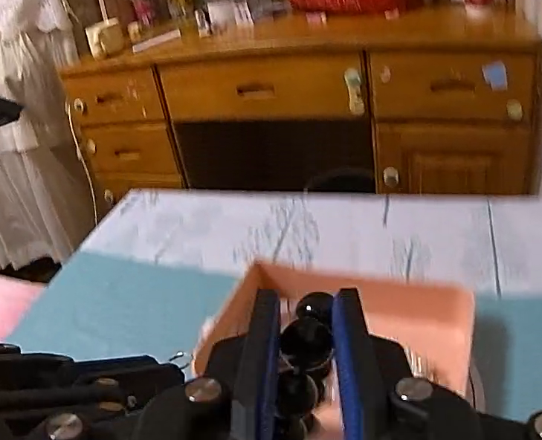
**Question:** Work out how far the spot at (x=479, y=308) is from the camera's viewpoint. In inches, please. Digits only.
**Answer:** 13.3

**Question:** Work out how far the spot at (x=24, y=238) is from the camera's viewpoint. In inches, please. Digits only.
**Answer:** 58.0

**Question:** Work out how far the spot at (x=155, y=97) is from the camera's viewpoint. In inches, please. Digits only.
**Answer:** 41.6

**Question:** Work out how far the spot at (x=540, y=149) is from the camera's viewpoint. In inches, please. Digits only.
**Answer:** 31.3

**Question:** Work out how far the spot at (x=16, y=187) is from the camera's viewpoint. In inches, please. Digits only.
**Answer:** 51.6

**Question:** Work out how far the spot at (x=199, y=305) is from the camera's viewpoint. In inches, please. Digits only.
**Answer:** 15.9

